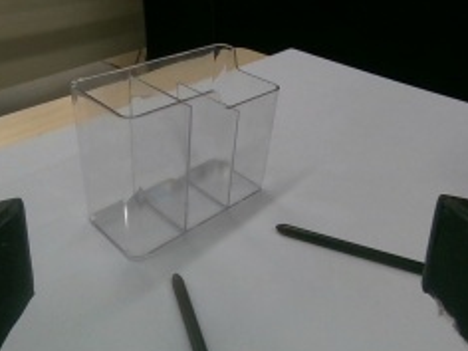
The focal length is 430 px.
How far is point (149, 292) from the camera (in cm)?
25.2
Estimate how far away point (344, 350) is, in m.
0.225
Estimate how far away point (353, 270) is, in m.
0.272
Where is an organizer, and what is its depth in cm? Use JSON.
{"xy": [177, 147], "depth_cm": 24.7}
